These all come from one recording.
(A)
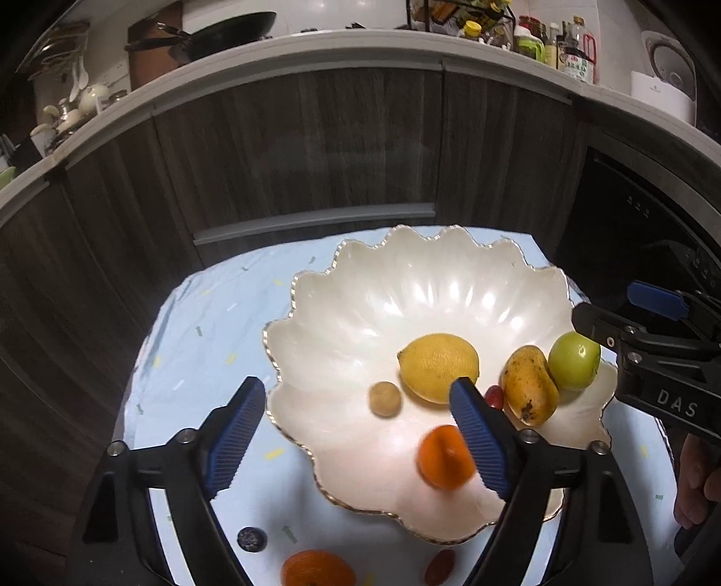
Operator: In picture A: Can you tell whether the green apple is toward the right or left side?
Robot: Right.
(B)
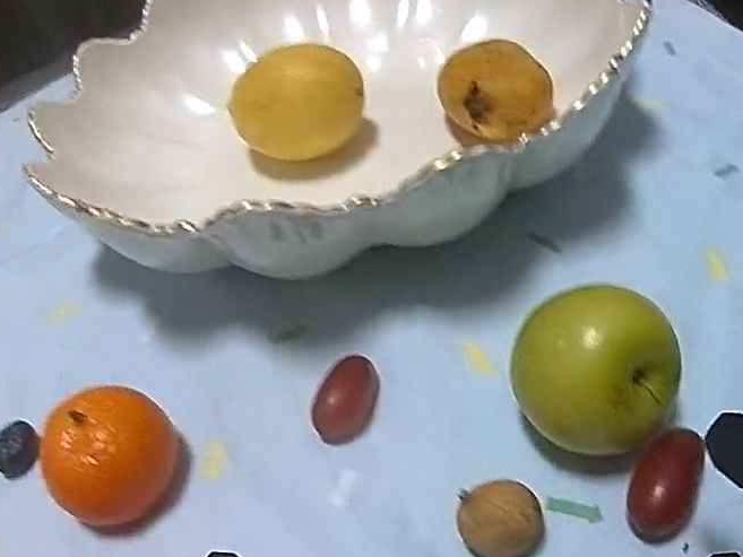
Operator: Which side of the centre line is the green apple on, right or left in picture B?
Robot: Right.
